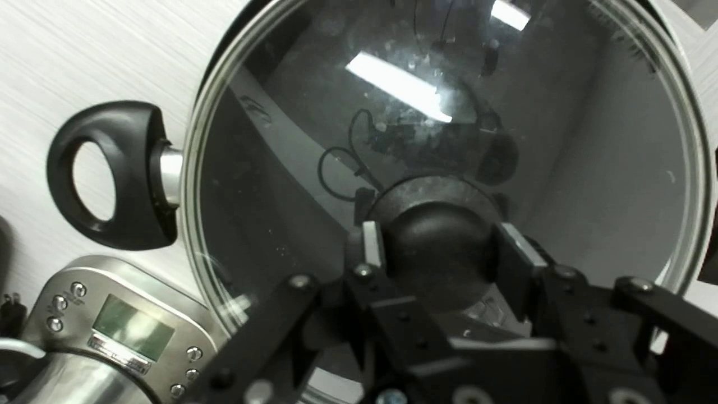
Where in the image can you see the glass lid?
[437,142]

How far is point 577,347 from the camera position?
89mm

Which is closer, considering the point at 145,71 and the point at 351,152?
the point at 351,152

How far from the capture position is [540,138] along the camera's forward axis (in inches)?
7.59

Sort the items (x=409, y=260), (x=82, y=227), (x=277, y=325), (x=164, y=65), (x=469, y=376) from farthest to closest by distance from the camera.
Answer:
1. (x=164, y=65)
2. (x=82, y=227)
3. (x=409, y=260)
4. (x=277, y=325)
5. (x=469, y=376)

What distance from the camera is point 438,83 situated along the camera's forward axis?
0.611ft

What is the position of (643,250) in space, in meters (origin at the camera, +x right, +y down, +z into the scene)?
(0.141, 0.023, 0.205)

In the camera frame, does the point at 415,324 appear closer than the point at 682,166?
Yes

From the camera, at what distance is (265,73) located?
0.190 m

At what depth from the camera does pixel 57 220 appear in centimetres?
34.7

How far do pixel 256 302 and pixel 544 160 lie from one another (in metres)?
0.166

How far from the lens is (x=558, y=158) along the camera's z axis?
19.6 centimetres

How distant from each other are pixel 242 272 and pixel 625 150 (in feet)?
0.655

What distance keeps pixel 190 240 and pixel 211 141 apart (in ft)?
0.180

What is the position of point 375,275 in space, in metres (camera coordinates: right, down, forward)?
(0.005, 0.022, 0.124)

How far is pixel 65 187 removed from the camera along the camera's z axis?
213 mm

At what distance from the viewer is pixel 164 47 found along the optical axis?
0.953 ft

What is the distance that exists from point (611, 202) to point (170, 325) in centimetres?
33.2
